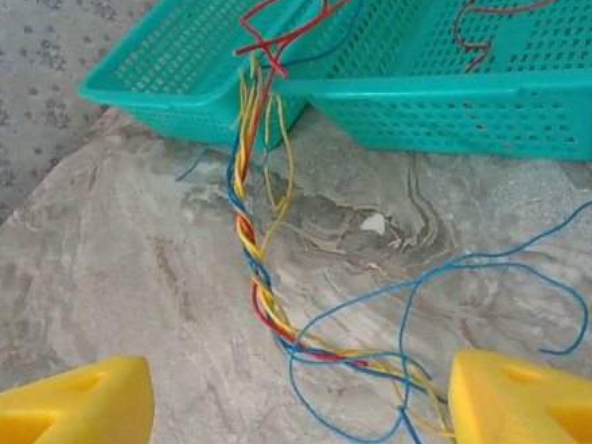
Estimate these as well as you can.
- the teal basket at [545, 97] left or right of hand: Right.
- jaw tips to the teal basket at [545, 97] forward along the approach axis: 213 mm.
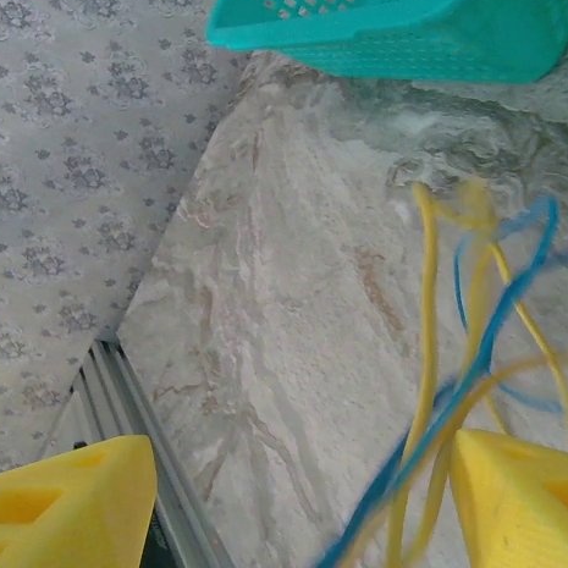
- the teal basket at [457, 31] left or right of hand: Right.
- jaw tips to the teal basket forward along the approach axis: 154 mm.
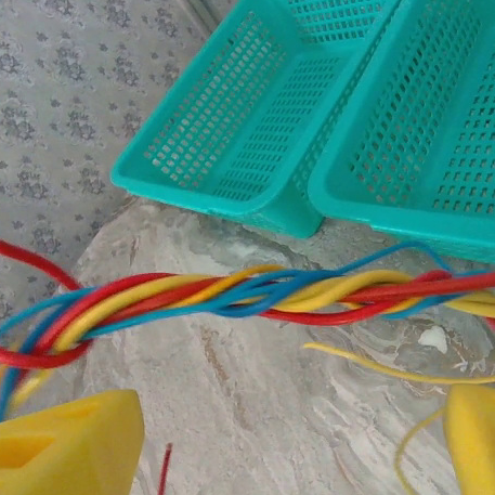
- the teal basket at [480, 143] left or right of hand: Right.
- jaw tips to the teal basket at [480, 143] forward along the approach axis: 306 mm.
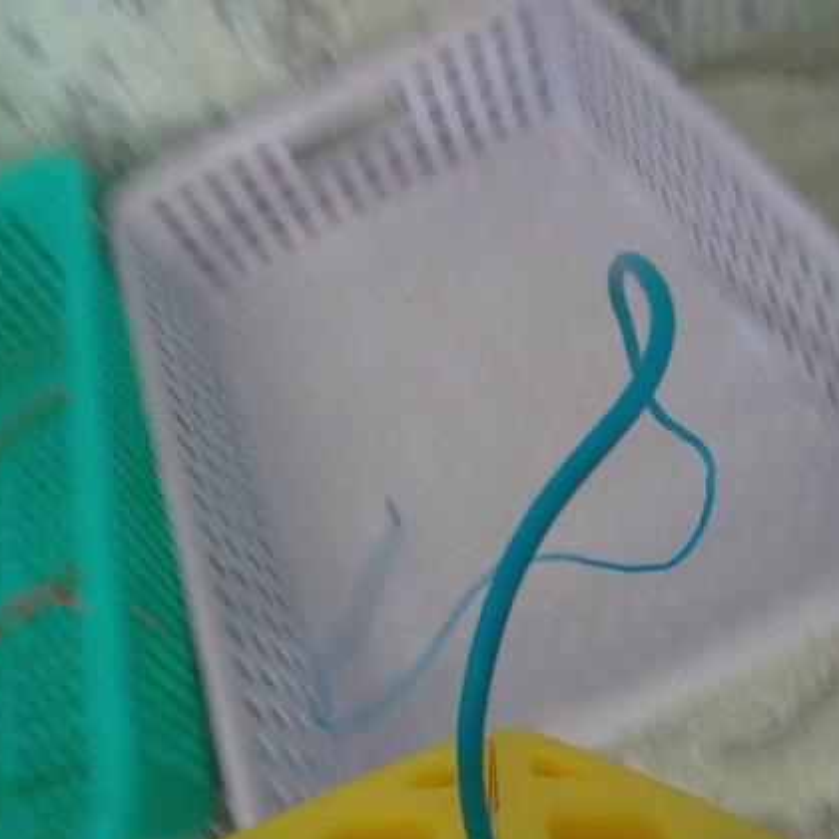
- the teal basket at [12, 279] left or right of hand: Left.
- jaw tips to the teal basket forward along the approach axis: 351 mm.
